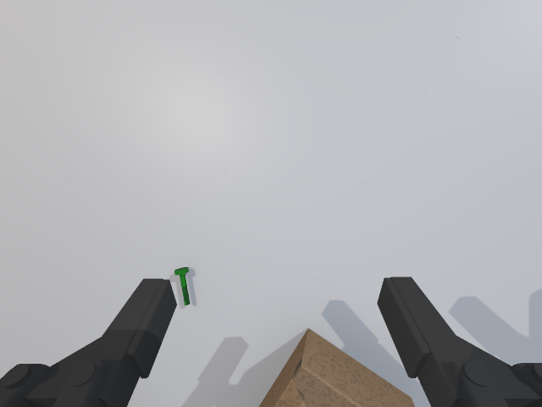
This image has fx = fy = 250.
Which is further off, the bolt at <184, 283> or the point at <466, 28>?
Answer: The bolt at <184, 283>.
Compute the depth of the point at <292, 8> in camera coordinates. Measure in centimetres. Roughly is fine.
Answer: 16 centimetres.
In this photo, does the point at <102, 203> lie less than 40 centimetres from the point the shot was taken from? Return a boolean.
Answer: True
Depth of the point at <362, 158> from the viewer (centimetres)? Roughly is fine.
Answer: 15 centimetres.
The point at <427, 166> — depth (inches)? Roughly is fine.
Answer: 6 inches.
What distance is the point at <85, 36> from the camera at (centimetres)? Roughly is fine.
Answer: 20 centimetres.
